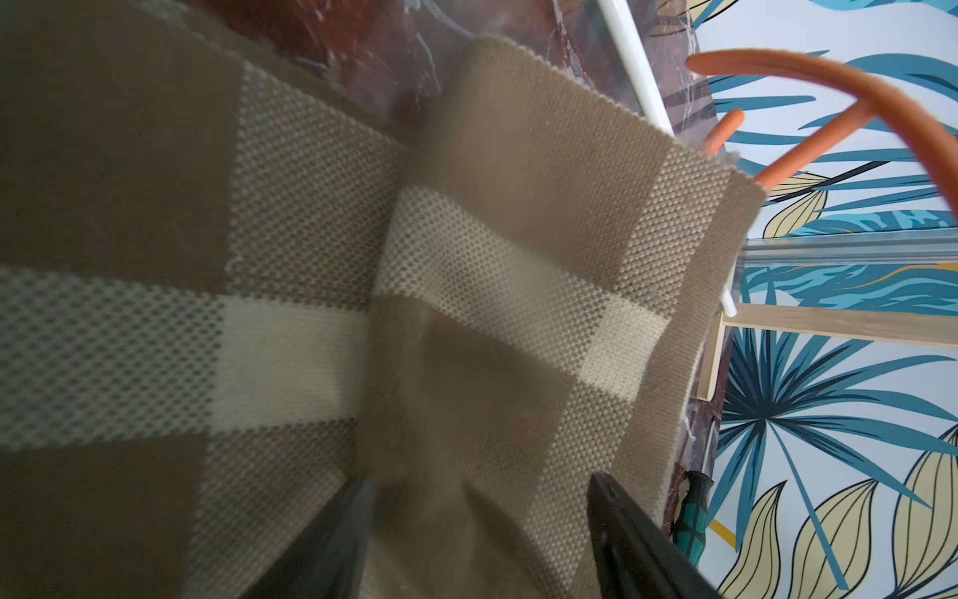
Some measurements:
If the image were displayed upside down on a monitor, which of the green-handled screwdriver at (x=690, y=527) or the brown checked scarf at (x=304, y=298) would a viewer see further down the screen? Answer in JSON. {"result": "the brown checked scarf"}
Which word wrongly describes where the brown checked scarf at (x=304, y=298) is relative to the green-handled screwdriver at (x=690, y=527), left or right? Answer in JSON. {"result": "right"}
If a box is put right beside the brown checked scarf at (x=304, y=298) on its right-hand side in the picture, is it horizontally closer to the green-handled screwdriver at (x=690, y=527) than the brown checked scarf at (x=304, y=298) is? Answer in JSON. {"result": "yes"}
A time-of-flight sensor at the camera times light round trips. Which gives the shorter round trip: the green-handled screwdriver at (x=690, y=527) or the brown checked scarf at (x=304, y=298)? Answer in JSON. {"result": "the brown checked scarf"}
Suppose a sound pulse were emitted from the camera. Which would it hit later, the brown checked scarf at (x=304, y=298) or the green-handled screwdriver at (x=690, y=527)? Answer in JSON. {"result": "the green-handled screwdriver"}
